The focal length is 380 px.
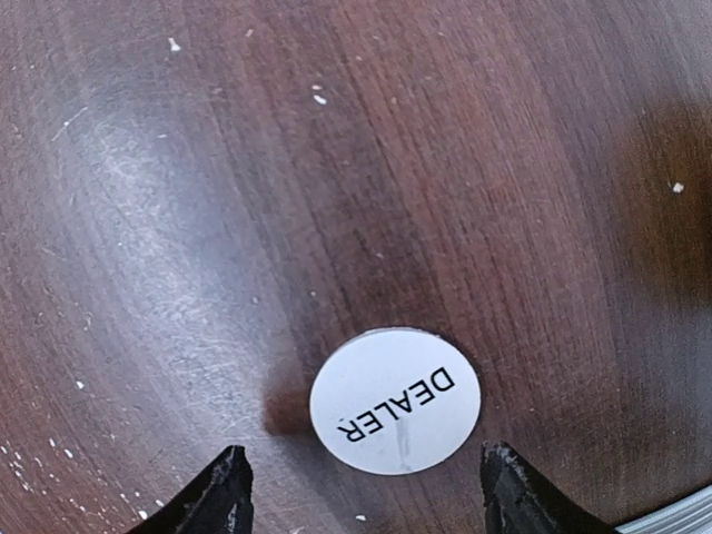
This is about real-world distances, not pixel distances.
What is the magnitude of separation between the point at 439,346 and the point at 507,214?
0.039 m

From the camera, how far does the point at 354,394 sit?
0.328ft

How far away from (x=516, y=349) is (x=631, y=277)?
4.3cm

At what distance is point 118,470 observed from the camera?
0.110m

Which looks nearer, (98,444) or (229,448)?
(229,448)

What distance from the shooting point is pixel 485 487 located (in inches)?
3.61

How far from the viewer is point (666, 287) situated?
0.095m

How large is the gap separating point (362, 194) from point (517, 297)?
0.050 meters

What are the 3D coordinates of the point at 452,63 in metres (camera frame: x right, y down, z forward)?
(0.024, -0.052, 0.087)

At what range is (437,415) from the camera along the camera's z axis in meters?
0.101

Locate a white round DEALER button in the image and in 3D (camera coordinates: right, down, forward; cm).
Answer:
(394, 401), at (0.9, 3.8, 10.0)

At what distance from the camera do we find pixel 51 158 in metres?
0.092

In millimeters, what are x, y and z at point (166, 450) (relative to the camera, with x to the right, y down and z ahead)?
(-67, 64, 107)

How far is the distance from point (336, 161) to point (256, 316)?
4.6cm

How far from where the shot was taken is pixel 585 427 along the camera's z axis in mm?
103

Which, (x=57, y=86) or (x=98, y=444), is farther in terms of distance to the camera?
(x=98, y=444)

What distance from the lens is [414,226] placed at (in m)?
0.094

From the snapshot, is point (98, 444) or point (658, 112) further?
point (98, 444)
